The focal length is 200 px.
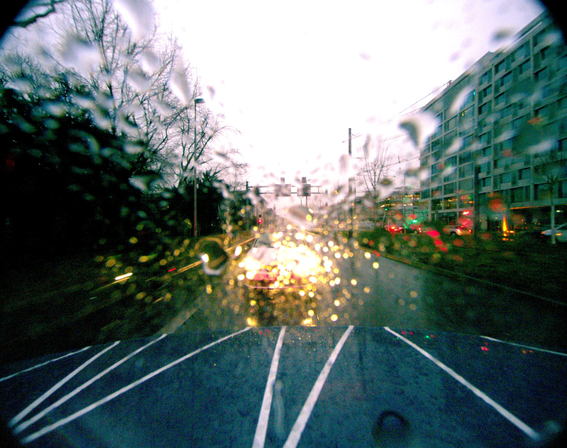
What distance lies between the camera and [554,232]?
12675 millimetres

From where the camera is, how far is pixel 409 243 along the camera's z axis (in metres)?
14.0

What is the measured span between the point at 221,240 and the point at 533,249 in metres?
18.4

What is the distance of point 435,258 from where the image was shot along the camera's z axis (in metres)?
8.41

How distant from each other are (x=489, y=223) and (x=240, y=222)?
4775cm

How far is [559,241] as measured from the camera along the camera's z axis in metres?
13.7

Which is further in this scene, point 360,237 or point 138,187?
point 360,237

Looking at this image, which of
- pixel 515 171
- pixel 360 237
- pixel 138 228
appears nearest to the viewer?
pixel 138 228

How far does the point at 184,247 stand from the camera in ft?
29.8

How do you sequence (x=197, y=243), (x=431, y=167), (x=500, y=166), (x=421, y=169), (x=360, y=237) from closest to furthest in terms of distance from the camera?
1. (x=197, y=243)
2. (x=360, y=237)
3. (x=500, y=166)
4. (x=431, y=167)
5. (x=421, y=169)

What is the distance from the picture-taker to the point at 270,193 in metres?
27.7

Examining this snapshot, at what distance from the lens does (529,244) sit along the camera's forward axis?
12.7m

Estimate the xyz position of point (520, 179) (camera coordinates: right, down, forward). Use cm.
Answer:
(3816, -764, 3224)

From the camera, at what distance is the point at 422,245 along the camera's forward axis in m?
12.7

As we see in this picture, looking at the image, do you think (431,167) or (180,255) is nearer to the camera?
(180,255)

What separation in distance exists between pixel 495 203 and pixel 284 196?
128 ft

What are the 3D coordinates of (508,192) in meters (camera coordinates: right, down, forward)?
(37.89, -5.72, 33.64)

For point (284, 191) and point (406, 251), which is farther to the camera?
point (284, 191)

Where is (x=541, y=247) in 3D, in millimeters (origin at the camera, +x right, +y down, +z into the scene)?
(14943, 1235, 11600)

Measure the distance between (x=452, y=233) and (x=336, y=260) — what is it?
883 inches

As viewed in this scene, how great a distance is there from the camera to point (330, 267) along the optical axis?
7.71m

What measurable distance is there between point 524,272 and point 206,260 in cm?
1139

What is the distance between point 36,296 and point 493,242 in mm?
23423
